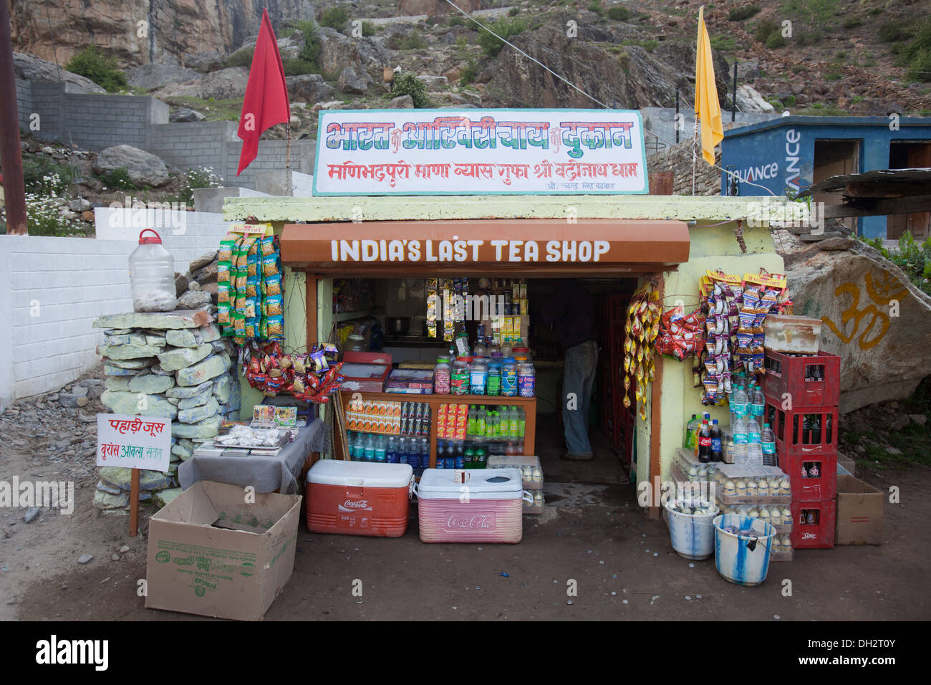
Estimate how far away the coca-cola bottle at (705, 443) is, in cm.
535.2
